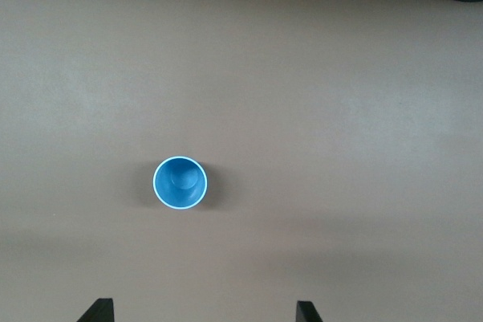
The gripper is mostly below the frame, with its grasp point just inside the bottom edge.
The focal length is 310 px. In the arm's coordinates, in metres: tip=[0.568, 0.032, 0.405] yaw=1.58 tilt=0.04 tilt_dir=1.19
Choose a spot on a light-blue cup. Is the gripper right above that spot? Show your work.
Light-blue cup: at (180, 182)
Spot straight below the gripper: (212, 198)
Offset right in the picture ≈ -0.056 m
Offset up in the picture ≈ 0.030 m
Picture right, in the arm's axes = (cos(yaw), sin(yaw)) = (cos(1.58), sin(1.58)) = (-0.009, 1.000)
Picture up, in the arm's axes = (-sin(yaw), cos(yaw)) = (-1.000, -0.009)
Move = offset right * picture right + offset up * picture up = -0.056 * (-0.009, 1.000) + 0.030 * (-1.000, -0.009) = (-0.029, -0.056) m
Goal = tip + move = (0.568, 0.032) + (-0.029, -0.056) = (0.539, -0.024) m
Distance to move = sqrt((-0.029)^2 + (-0.056)^2) = 0.063 m
Lined up (within 0.02 m)? 0.063 >= 0.02, so no
